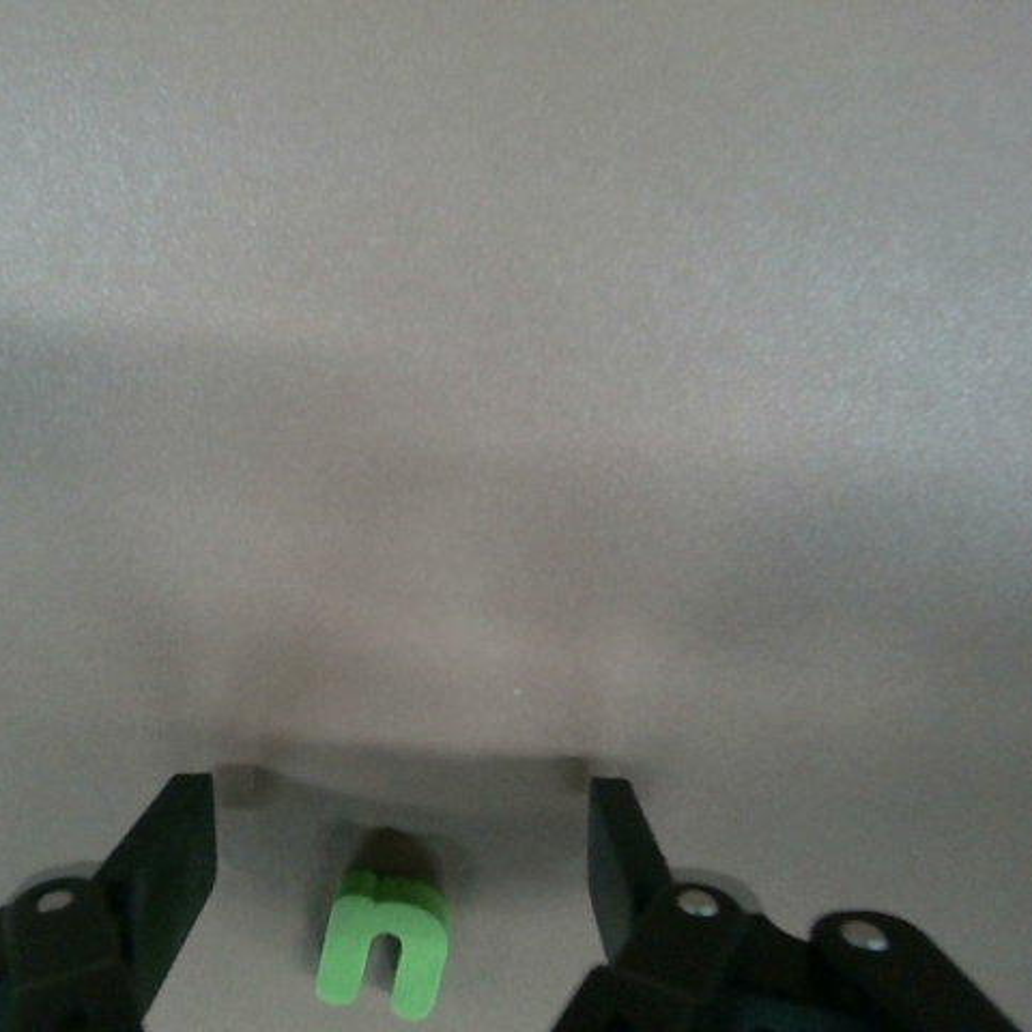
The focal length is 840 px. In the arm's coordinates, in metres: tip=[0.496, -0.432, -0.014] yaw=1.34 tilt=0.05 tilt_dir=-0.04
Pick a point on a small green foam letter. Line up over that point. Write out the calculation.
Small green foam letter: pixel (398, 908)
Where the gripper would land: (399, 840)
Gap right in the picture ≈ 0.000 m
Gap up in the picture ≈ -0.005 m
Picture right, in the arm's axes = (cos(yaw), sin(yaw)) = (cos(1.34), sin(1.34)) = (0.229, 0.973)
Picture up, in the arm's axes = (-sin(yaw), cos(yaw)) = (-0.973, 0.229)
Move = gap right * picture right + gap up * picture up = 0.000 * (0.229, 0.973) + (-0.005) * (-0.973, 0.229) = (0.005, -0.001) m
New position = tip + move = (0.496, -0.432) + (0.005, -0.001) = (0.501, -0.433) m
Length of the move = sqrt(0.005^2 + (-0.001)^2) = 0.005 m
Lined up before the move (within 0.02 m)? 0.005 < 0.02, so yes
